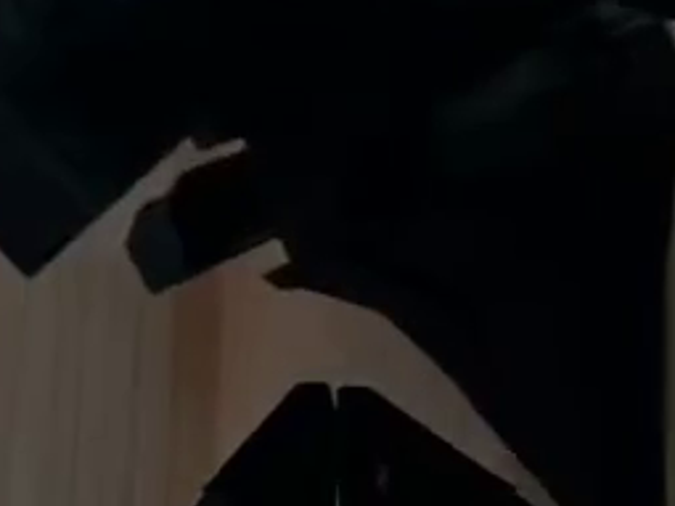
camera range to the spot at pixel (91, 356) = 0.357 m
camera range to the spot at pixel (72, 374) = 0.363 m
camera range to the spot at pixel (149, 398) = 0.322 m
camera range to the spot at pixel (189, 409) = 0.304 m
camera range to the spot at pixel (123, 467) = 0.323 m
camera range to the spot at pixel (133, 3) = 0.104 m
